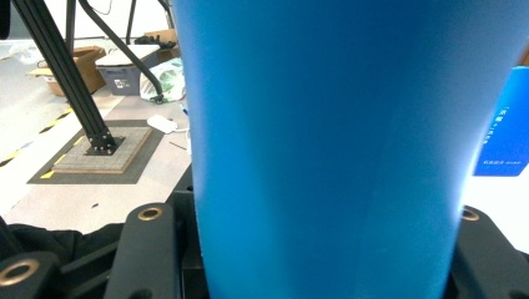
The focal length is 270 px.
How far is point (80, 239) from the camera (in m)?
0.404
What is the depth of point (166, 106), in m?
2.018
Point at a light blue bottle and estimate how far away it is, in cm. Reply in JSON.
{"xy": [344, 90], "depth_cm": 4.0}
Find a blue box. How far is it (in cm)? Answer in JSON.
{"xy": [504, 157], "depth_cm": 36.0}
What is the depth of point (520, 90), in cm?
30.0
